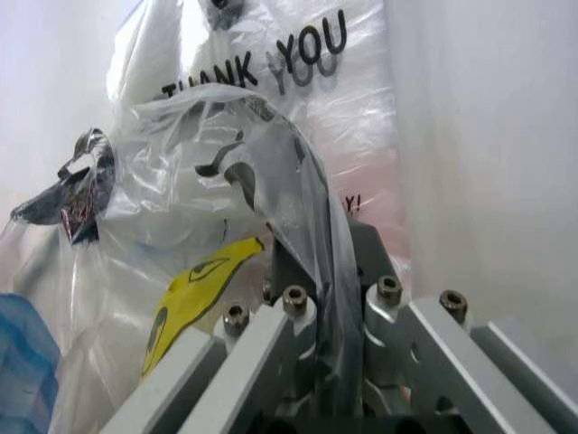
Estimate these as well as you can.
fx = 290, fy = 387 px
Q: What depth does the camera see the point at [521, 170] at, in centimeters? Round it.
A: Somewhere near 31 centimeters.
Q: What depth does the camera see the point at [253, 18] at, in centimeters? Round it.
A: Somewhere near 32 centimeters.
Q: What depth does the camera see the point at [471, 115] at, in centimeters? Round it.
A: Somewhere near 31 centimeters.
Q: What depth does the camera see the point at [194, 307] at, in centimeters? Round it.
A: Somewhere near 12 centimeters.
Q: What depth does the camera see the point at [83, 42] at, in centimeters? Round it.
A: Somewhere near 45 centimeters.
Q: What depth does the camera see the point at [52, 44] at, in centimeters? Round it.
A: Somewhere near 47 centimeters.
